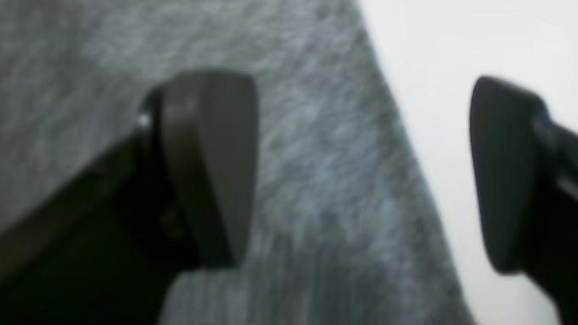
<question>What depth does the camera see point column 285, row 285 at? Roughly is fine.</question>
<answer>17 centimetres</answer>
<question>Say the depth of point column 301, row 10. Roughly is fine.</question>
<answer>19 centimetres</answer>
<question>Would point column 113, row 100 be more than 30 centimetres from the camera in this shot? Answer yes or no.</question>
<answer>no</answer>
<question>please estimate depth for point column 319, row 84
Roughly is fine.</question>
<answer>18 centimetres</answer>
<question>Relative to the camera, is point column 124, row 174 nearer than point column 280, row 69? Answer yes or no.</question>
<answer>yes</answer>
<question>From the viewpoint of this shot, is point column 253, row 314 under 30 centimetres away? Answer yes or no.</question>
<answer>yes</answer>
